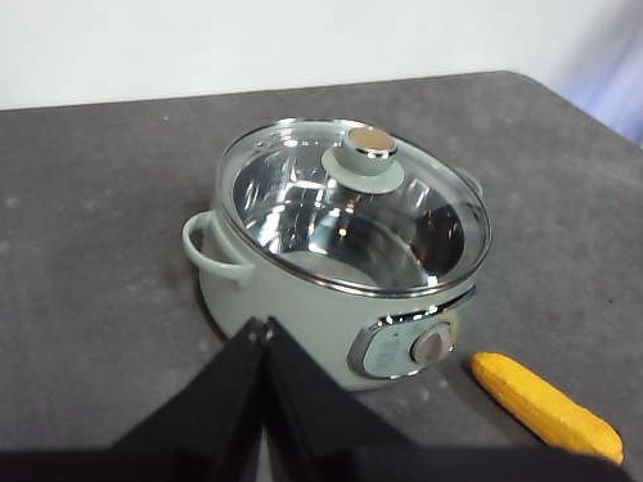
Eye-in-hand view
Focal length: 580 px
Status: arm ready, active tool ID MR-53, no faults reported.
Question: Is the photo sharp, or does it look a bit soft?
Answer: It looks a bit soft and grainy, though the main objects are still clear.

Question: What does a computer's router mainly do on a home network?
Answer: Passes data between devices and the internet

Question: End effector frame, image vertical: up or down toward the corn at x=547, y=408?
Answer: down

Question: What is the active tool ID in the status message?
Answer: MR-53

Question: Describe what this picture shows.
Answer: A pale green electric pot with a glass lid sits on a dark table beside a long yellow object, with a dark gripper at the bottom of the view.

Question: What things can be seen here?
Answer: A pale electric pot with a glass lid, a long yellow object, a dark table, a light wall and a dark gripper.

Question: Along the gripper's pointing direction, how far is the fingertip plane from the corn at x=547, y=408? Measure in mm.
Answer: 286

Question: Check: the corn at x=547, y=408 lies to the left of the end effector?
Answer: no

